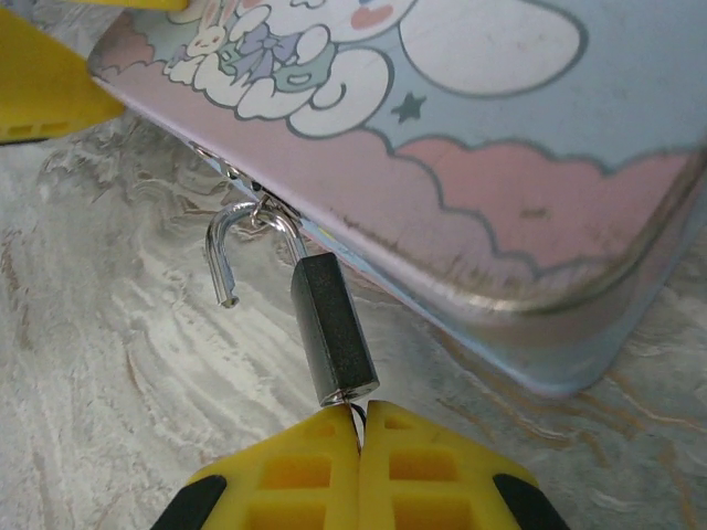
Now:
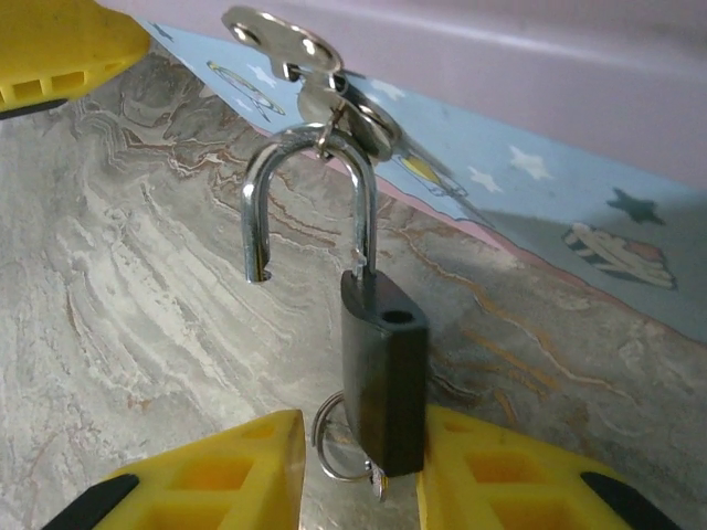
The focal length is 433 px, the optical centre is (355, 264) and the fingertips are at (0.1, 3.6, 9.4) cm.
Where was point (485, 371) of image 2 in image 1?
[569, 414]
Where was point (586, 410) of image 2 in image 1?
[672, 447]
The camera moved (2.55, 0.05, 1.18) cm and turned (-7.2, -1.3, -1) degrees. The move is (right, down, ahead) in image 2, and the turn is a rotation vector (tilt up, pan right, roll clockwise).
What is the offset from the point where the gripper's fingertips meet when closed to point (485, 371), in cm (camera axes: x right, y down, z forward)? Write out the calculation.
Match in image 1: (569, 414)
Lens distortion: small
With the camera's turn undone = (569, 414) rotated by (7.2, 1.3, 1) degrees = (571, 360)
Shift in x = 571 - 485 = 86 px
Pixels from centre = 571 - 355 = 216 px
Depth = (focal length * move right - pixels from centre * move ahead) / shift = (433 * 2.55 - 216 * 1.18) / 86 = (1104.15 - 254.88) / 86 = 849.27 / 86 = 9.9 cm
Right of the camera = (x - centre x) * depth / focal length = (485 - 355) * 9.9 / 433 = 3.0 cm
Down from the camera = (y - centre y) * depth / focal length = (371 - 264) * 9.9 / 433 = 2.4 cm
Offset = (right, down, depth) - fingertips = (3.0, 2.4, 9.9) - (0.1, 3.6, 9.4) = (2.9, -1.2, 0.5) cm
Between the fingers? maybe
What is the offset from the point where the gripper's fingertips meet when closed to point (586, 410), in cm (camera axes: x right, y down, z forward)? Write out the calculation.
Match in image 1: (672, 447)
Lens distortion: small
With the camera's turn undone = (672, 447) rotated by (7.2, 1.3, 1) degrees = (670, 394)
Shift in x = 670 - 586 = 84 px
Pixels from centre = 670 - 355 = 315 px
Depth = (focal length * move right - pixels from centre * move ahead) / shift = (433 * 2.55 - 315 * 1.18) / 84 = (1104.15 - 371.7) / 84 = 732.45 / 84 = 8.7 cm
Right of the camera = (x - centre x) * depth / focal length = (586 - 355) * 8.7 / 433 = 4.6 cm
Down from the camera = (y - centre y) * depth / focal length = (410 - 264) * 8.7 / 433 = 2.9 cm
Offset = (right, down, depth) - fingertips = (4.6, 2.9, 8.7) - (0.1, 3.6, 9.4) = (4.5, -0.7, -0.7) cm
Between the fingers? maybe
